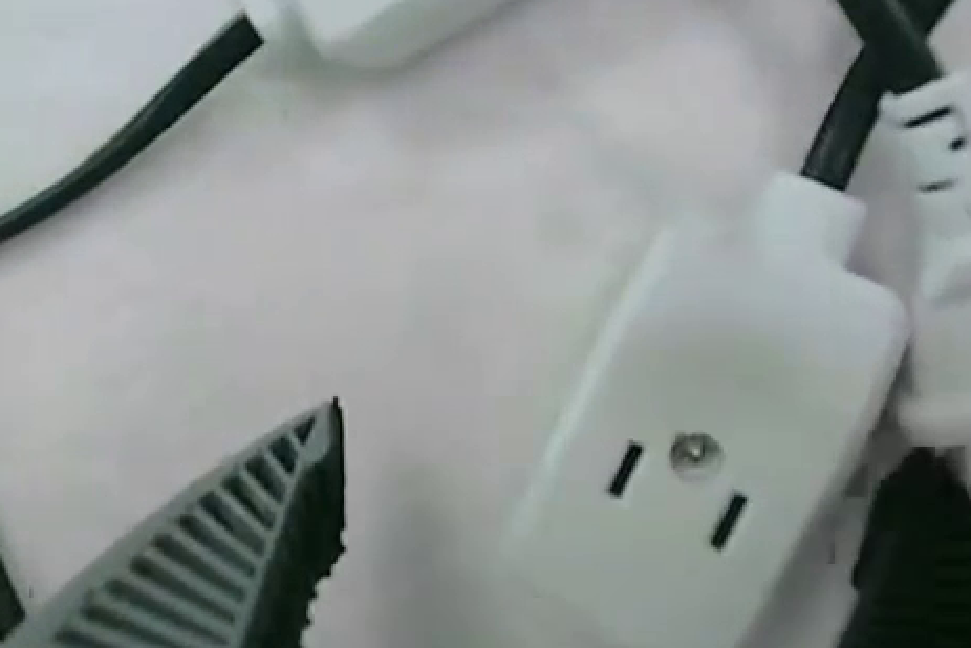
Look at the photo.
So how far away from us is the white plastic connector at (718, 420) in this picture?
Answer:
Approximately 10.4 cm
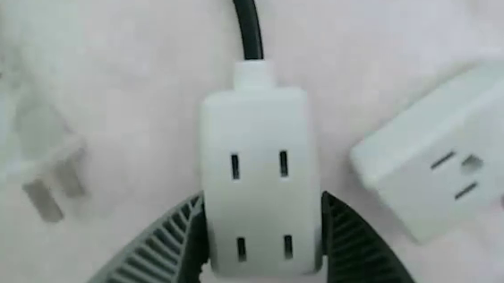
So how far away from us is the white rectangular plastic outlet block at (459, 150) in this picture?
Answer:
Approximately 10.2 cm
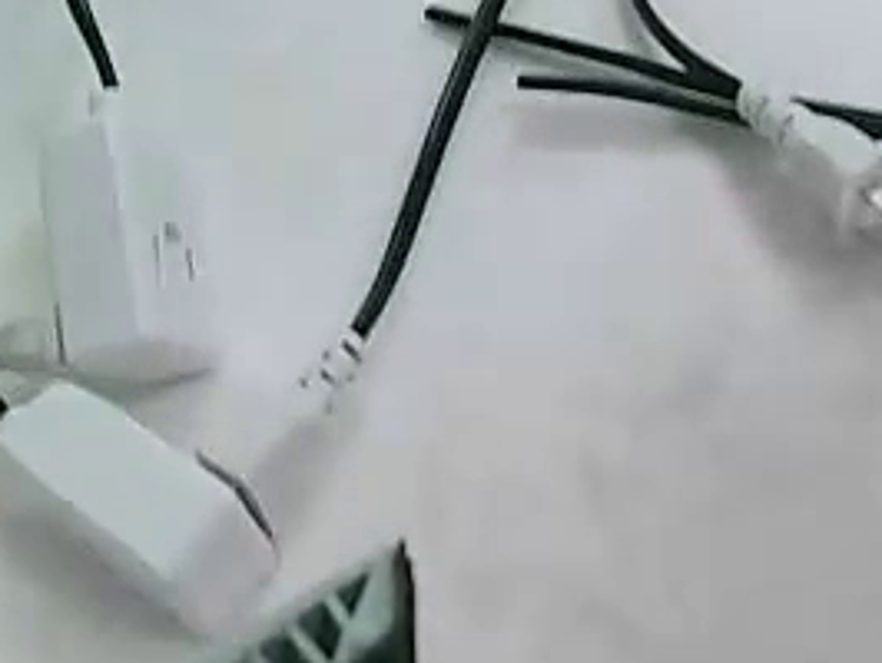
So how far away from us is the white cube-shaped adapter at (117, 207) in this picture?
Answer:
Approximately 29.0 cm
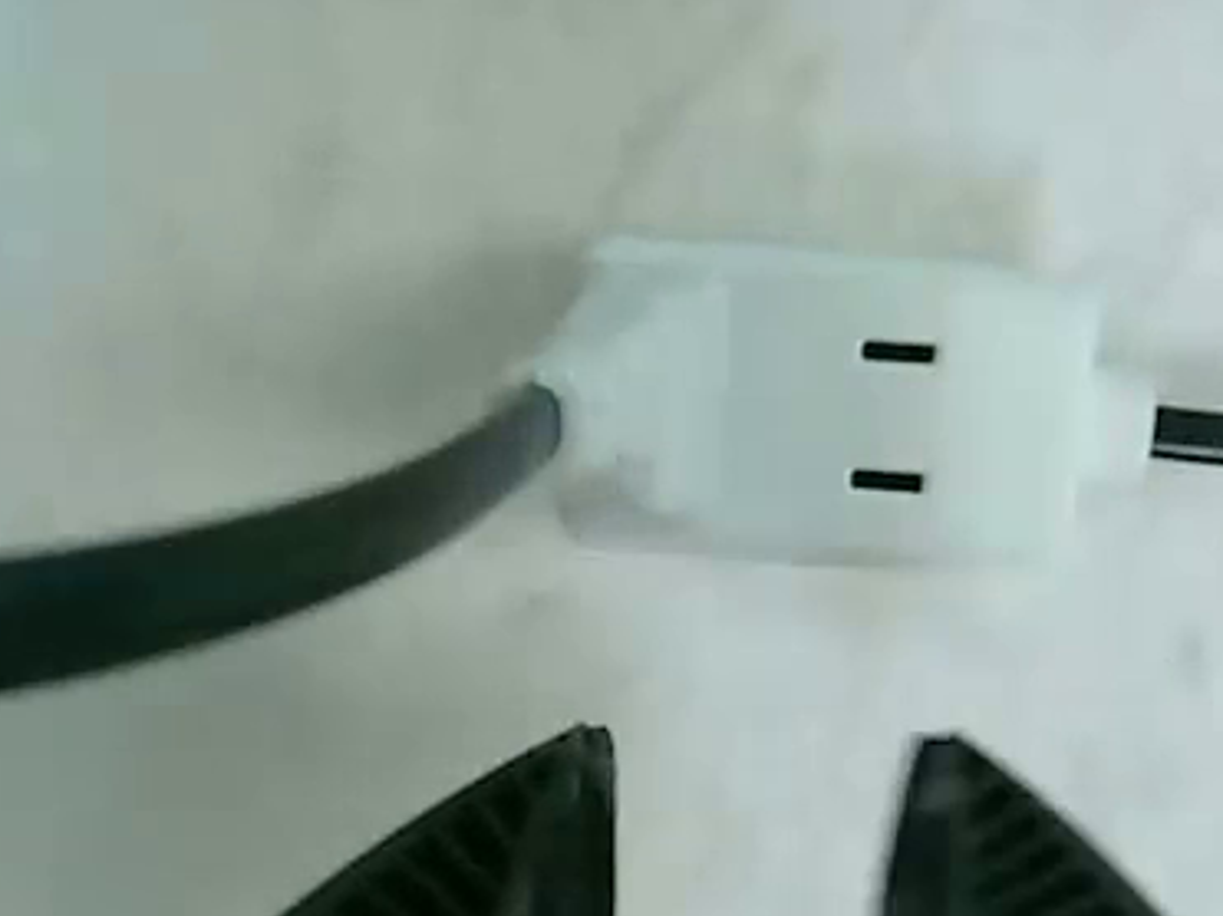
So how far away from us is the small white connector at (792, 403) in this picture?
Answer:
Approximately 13.8 cm
